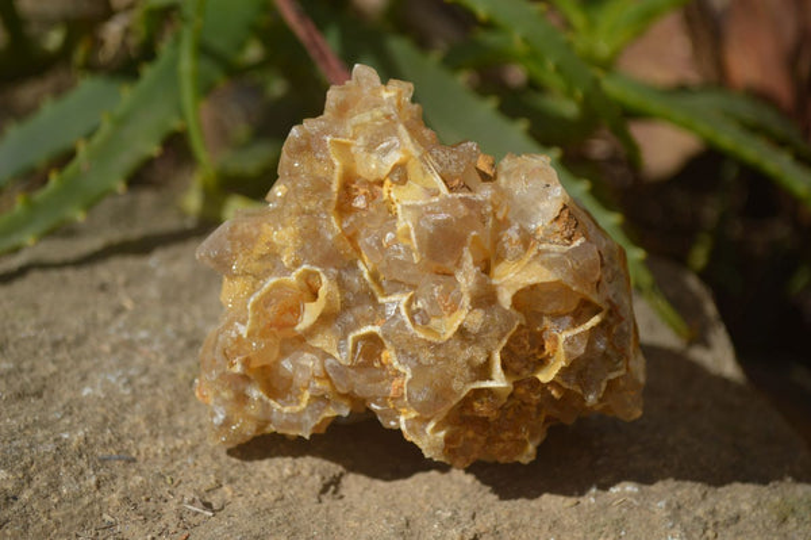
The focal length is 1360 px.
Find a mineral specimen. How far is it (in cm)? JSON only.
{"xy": [415, 293], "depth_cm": 29.2}
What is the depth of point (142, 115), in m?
0.398
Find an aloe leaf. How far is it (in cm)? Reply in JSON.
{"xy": [487, 133], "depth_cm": 39.1}
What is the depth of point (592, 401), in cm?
29.9
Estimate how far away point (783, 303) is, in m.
0.470
